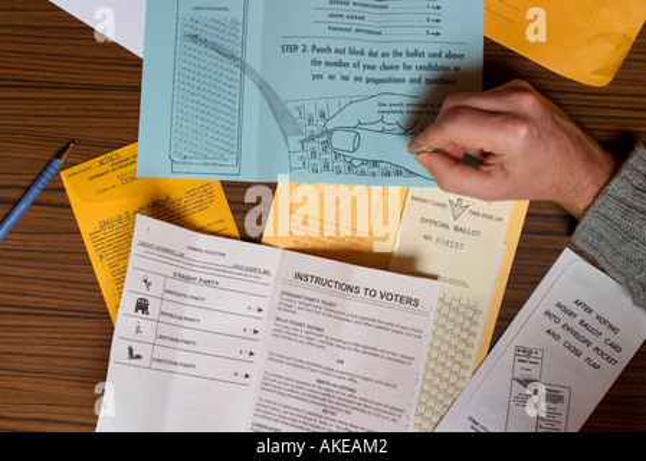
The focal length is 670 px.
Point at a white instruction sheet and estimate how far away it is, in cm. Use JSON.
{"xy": [262, 340], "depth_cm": 46.8}
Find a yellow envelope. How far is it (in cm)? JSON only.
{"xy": [128, 199], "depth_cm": 46.5}
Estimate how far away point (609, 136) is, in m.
0.454
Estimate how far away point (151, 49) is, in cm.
46.0
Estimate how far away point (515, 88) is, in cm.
43.0
